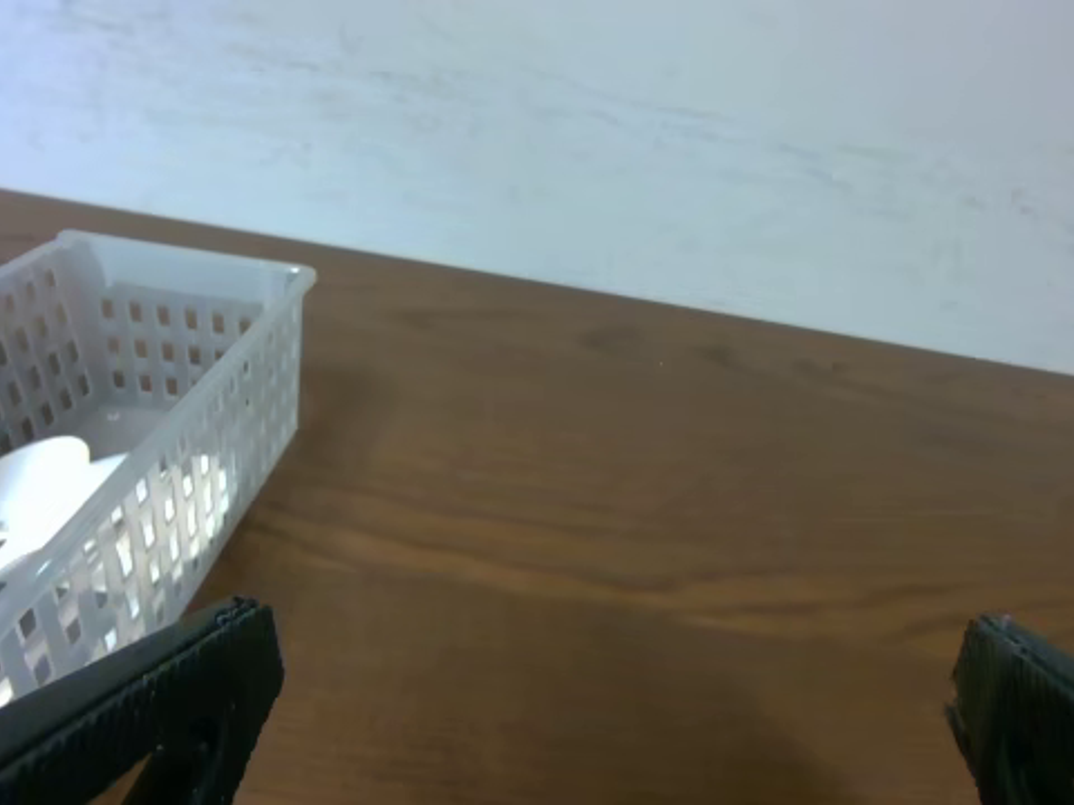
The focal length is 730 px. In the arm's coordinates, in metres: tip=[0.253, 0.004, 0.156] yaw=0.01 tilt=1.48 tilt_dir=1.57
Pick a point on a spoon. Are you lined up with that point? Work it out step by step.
Spoon: at (14, 497)
Where the gripper would land if lowered vertically: below the image
Gap right in the image ~ -0.240 m
Gap up in the image ~ 0.176 m
Image right, in the arm's axes = (cos(yaw), sin(yaw)) = (cos(0.01), sin(0.01)) = (1.000, 0.010)
Image up, in the arm's axes = (-sin(yaw), cos(yaw)) = (-0.010, 1.000)
Move = gap right * image right + gap up * image up = -0.240 * (1.000, 0.010) + 0.176 * (-0.010, 1.000) = (-0.242, 0.174) m
New position = tip + move = (0.253, 0.004) + (-0.242, 0.174) = (0.011, 0.178) m
Length of the move = sqrt((-0.242)**2 + 0.174**2) = 0.298 m
Lined up (within 0.02 m)? 0.298 >= 0.02, so no
